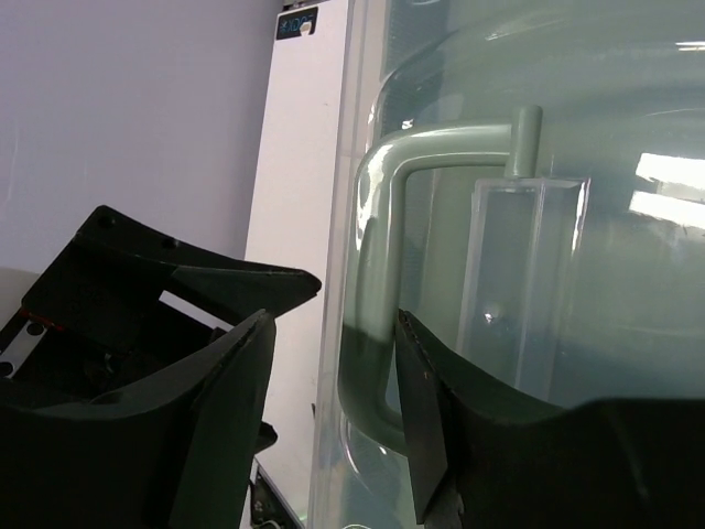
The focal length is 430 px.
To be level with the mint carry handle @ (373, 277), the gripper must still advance 1.2 cm.
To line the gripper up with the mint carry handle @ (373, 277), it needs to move 1.4 cm to the right.
